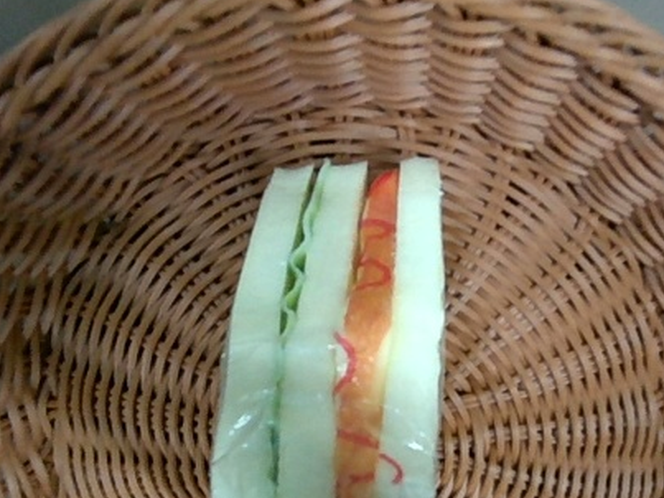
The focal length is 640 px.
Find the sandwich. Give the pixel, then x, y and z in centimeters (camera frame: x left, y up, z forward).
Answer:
(332, 404), at (0.0, -3.4, 14.1)

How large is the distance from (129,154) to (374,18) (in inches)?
3.37

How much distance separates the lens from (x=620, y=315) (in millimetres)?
201

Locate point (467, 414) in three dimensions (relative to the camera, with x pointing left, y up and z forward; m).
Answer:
(-0.045, -0.055, 0.206)

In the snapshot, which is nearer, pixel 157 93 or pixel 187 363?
pixel 157 93

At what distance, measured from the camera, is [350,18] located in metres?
0.169

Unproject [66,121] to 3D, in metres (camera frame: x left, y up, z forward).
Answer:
(0.070, 0.034, 0.182)

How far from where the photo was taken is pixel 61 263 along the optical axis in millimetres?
215

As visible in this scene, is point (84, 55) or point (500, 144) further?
point (500, 144)

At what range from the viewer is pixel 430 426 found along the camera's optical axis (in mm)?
139

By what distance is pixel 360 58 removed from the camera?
183 mm

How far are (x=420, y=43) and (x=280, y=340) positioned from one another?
8.7 centimetres

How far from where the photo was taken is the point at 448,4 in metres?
0.159

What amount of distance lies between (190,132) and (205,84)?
0.020m

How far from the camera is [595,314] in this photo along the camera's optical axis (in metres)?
0.202

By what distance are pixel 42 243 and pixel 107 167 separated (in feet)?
0.103

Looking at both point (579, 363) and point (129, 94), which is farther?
point (579, 363)

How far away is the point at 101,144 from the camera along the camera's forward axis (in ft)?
0.637
